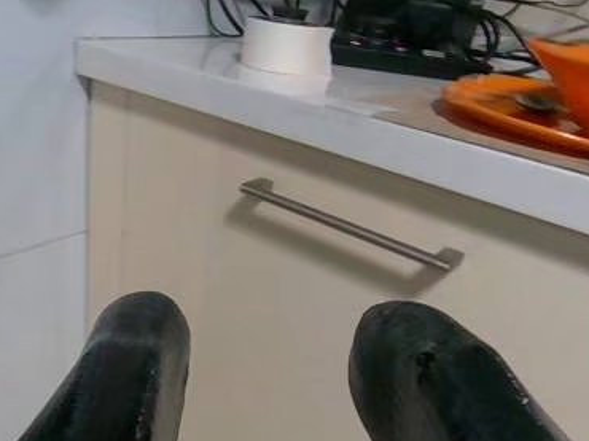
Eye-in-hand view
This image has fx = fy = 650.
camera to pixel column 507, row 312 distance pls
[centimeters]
49.3 cm
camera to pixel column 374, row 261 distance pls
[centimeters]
55.0 cm
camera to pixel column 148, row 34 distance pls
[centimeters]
77.8 cm
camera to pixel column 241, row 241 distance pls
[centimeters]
63.9 cm
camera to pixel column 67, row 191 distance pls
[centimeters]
74.3 cm
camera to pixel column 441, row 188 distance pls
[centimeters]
49.6 cm
